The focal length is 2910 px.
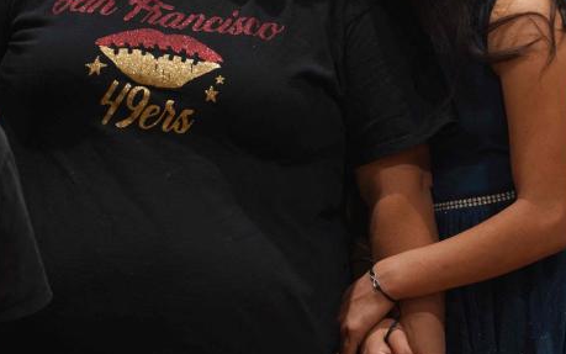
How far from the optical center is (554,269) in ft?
14.5

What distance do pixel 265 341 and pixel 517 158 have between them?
48 centimetres

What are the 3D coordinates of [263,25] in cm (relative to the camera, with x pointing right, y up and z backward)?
(-3, 22, -414)

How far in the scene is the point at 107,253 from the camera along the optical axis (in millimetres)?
4039

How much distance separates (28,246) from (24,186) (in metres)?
0.45

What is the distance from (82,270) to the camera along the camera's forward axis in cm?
405

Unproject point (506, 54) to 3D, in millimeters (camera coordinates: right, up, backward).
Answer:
(321, 176, -4191)

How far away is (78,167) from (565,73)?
73 cm

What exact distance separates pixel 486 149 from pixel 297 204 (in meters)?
0.34

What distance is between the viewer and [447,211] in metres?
4.35

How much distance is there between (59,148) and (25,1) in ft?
0.74

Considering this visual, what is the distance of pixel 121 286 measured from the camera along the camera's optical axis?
4040mm

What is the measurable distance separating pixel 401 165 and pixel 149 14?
0.44 meters

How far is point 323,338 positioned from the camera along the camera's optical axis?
4.23 meters

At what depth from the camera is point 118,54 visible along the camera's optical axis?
4.05 m

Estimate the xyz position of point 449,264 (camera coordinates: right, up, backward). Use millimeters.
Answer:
(240, -126, -4206)

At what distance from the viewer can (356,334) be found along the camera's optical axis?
425 cm

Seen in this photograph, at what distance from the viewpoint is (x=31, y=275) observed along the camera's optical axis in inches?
148
